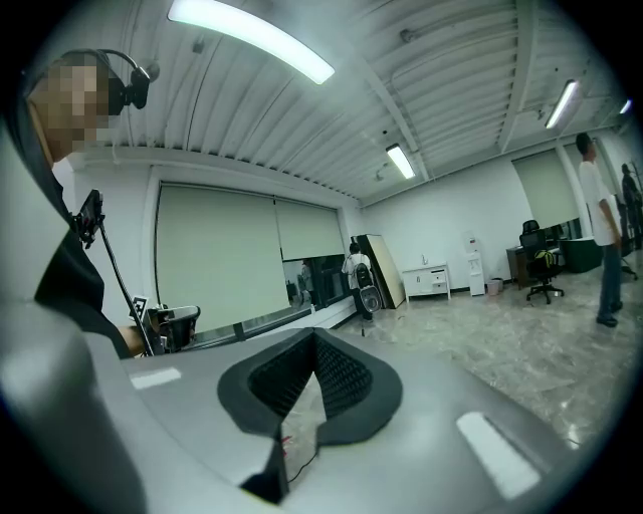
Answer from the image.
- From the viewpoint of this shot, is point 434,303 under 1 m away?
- no
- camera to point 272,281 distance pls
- The depth at point 272,281 is 2.36 m.
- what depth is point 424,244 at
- The z-distance from the camera to point 424,244 is 3.37 m.
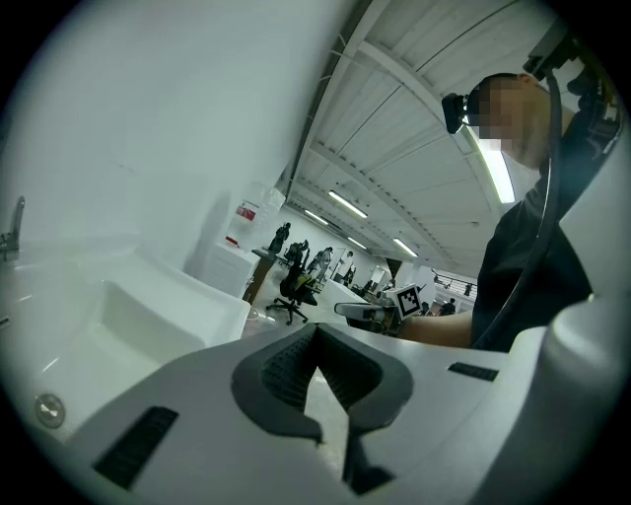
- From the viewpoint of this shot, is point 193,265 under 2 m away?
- yes
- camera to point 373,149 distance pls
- The depth at point 373,149 is 2.01 m.
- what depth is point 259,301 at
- The z-distance from the camera to point 259,301 is 2.27 m.
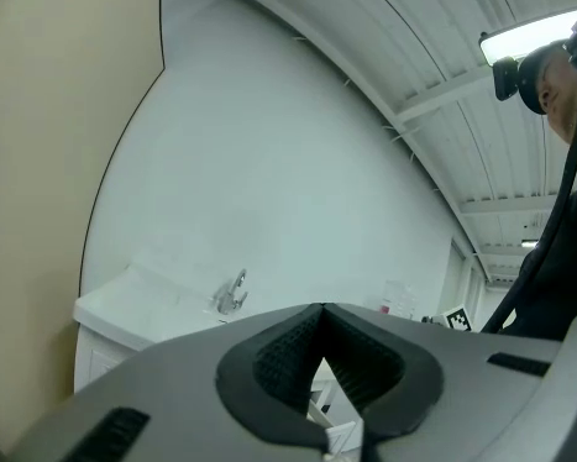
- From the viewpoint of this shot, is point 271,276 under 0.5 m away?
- no
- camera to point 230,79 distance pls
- The depth at point 230,79 is 0.99 m.
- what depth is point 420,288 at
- The z-distance from the camera to point 420,288 is 1.91 m.
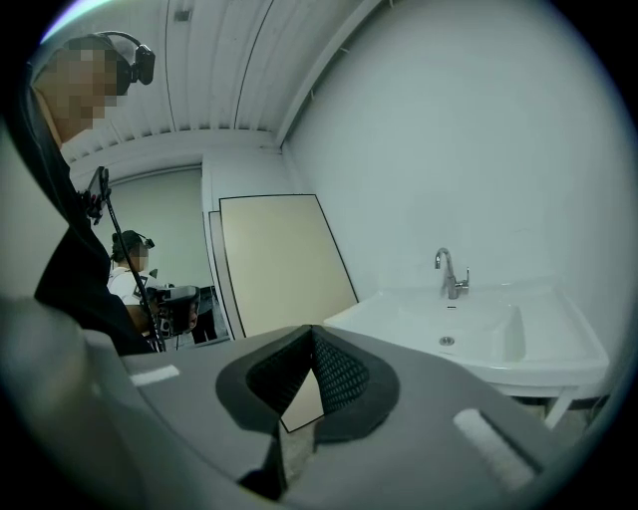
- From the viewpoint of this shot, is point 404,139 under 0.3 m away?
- no
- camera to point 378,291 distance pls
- The depth at point 378,291 is 1.04 m.
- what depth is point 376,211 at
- The z-distance from the camera to point 376,211 is 0.97 m.
